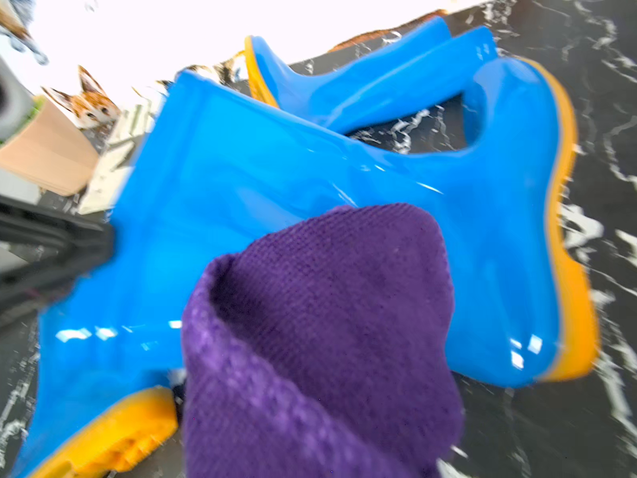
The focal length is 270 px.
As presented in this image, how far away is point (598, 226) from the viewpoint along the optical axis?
0.24 meters

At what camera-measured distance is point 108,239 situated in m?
0.10

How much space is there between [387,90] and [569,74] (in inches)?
7.70

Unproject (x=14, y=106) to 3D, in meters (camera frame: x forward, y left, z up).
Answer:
(0.123, 0.153, 0.063)

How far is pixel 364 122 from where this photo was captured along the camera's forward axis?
0.33m

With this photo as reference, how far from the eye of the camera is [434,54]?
325 mm

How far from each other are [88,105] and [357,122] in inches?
26.66

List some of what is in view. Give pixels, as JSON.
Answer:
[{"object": "cloth", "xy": [323, 331]}, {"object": "boot", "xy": [297, 174]}]

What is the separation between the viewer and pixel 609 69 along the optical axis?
31.2cm

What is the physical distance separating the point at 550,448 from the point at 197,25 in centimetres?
67.5

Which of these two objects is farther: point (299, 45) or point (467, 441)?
point (299, 45)

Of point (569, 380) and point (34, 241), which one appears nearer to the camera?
point (34, 241)

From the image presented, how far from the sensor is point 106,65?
1.730 feet

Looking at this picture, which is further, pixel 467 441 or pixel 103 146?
pixel 103 146

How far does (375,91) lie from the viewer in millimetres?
330

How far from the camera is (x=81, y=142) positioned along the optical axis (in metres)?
0.47

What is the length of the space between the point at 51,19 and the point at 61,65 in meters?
0.09

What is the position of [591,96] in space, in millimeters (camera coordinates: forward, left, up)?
(304, -281, 138)
